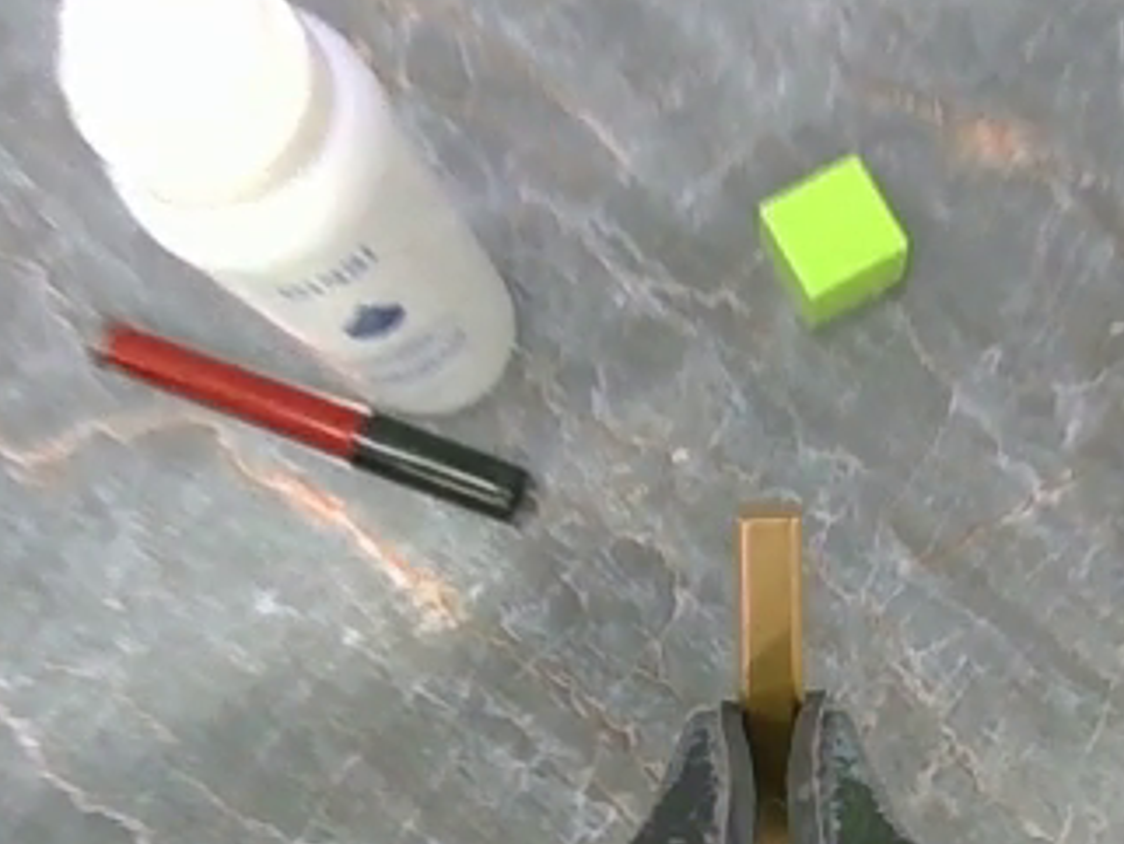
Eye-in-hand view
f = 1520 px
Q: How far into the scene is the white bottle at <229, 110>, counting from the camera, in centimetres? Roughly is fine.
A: Around 21 cm.
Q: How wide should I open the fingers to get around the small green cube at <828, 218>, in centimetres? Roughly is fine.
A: Around 3 cm.
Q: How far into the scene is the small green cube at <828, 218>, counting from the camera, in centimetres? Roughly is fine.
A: Around 33 cm.
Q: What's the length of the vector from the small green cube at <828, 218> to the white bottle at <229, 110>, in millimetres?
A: Around 151 mm.
